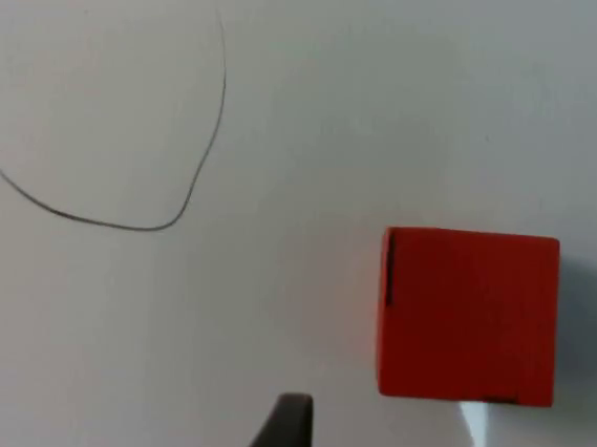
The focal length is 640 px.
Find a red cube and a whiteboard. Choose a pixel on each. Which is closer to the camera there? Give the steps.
Red cube: at (468, 316), depth ≈ 18.7 cm
Whiteboard: at (315, 125), depth ≈ 24.7 cm
Comparison: 18.7 < 24.7
Closer: red cube
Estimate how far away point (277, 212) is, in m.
0.246
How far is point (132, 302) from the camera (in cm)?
24.8
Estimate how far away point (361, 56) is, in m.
0.248
